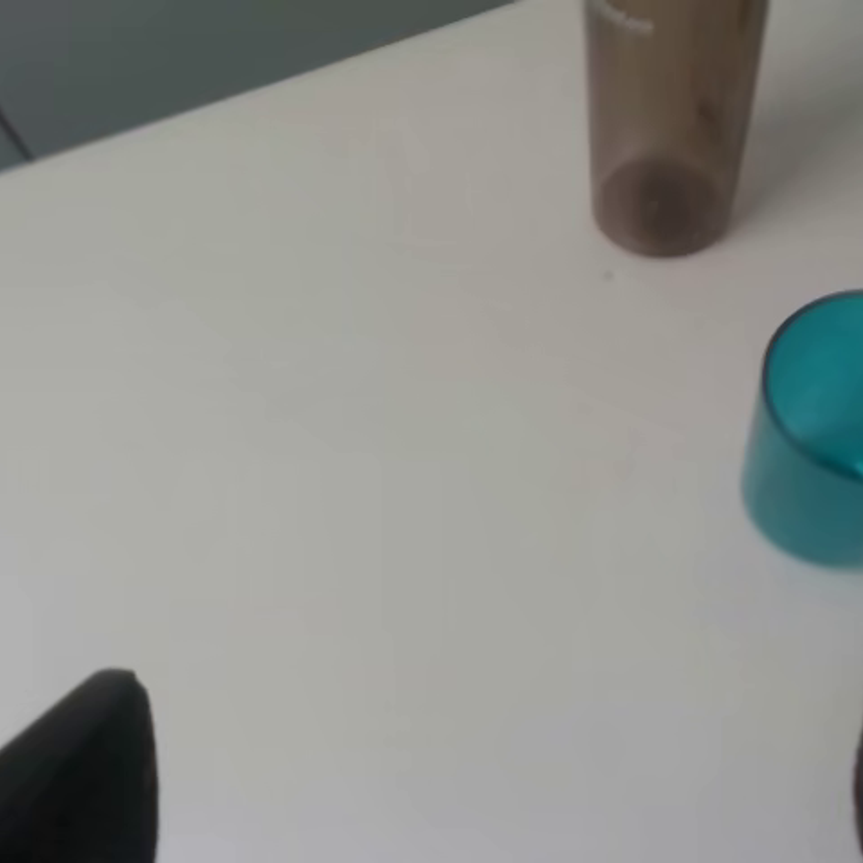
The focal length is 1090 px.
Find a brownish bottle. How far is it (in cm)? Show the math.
Pixel: (675, 63)
Edge pixels: (590, 128), (747, 128)
Apparent size = 747 - 590 = 157 px
Actual size ≈ 6.0 cm
Distance from the camera = focal length × actual size / apparent size = 1090 × 6.0 / 157 = 41.7 cm
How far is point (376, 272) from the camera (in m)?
0.493
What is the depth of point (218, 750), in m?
0.399
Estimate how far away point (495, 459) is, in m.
0.443
